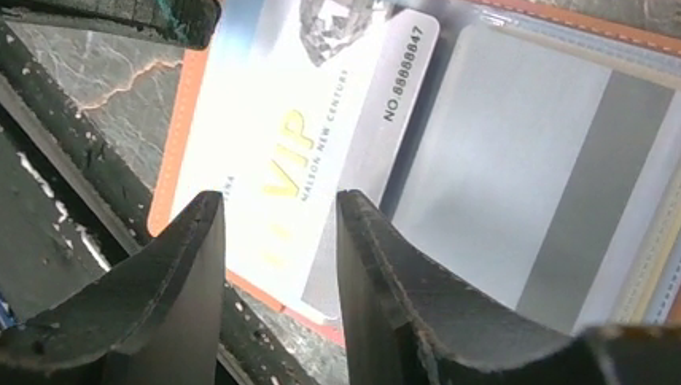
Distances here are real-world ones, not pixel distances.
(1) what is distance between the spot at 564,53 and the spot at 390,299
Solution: 9.3cm
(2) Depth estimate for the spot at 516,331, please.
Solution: 7.8cm
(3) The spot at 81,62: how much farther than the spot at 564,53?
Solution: 9.2cm
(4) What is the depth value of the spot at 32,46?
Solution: 26.3cm
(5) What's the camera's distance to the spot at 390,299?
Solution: 8.8cm
